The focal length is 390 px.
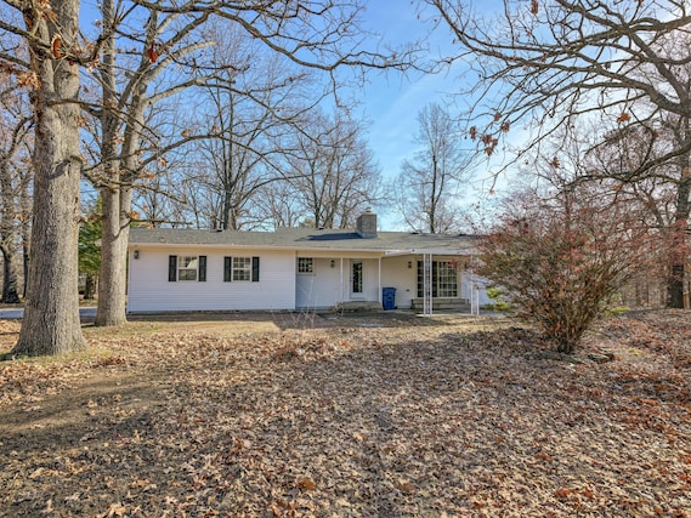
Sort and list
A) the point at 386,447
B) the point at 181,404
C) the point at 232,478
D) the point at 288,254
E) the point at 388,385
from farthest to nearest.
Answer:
1. the point at 288,254
2. the point at 388,385
3. the point at 181,404
4. the point at 386,447
5. the point at 232,478

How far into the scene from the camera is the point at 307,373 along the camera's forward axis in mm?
5709

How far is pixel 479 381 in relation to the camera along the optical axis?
17.9 feet

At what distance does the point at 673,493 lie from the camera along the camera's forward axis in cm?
282

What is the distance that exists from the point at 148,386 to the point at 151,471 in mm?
2199

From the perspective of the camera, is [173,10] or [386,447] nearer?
[386,447]

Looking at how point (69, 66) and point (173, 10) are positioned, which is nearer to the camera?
point (173, 10)

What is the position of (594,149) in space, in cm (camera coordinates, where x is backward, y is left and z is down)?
(-498, -332, -145)

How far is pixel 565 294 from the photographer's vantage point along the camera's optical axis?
6742 mm

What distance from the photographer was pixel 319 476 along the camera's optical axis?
3.05 meters

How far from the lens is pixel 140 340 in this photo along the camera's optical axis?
26.9 ft

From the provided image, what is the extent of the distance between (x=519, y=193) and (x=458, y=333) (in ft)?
12.6

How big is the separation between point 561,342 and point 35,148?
375 inches

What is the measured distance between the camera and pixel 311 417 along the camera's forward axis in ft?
13.5

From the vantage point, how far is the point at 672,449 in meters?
3.54

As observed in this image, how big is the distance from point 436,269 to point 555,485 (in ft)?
46.3

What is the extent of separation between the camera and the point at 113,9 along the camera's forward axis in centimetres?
561

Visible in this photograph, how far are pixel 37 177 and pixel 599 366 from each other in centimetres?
959

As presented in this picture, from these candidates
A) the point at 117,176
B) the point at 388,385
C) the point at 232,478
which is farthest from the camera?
the point at 117,176

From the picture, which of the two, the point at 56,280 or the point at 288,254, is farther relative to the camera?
the point at 288,254

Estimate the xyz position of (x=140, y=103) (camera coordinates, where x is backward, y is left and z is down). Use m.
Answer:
(-10.04, 5.20, -3.95)

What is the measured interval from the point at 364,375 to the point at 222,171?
23.3 meters

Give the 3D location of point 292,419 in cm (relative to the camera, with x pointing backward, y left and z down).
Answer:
(-408, 55, 169)
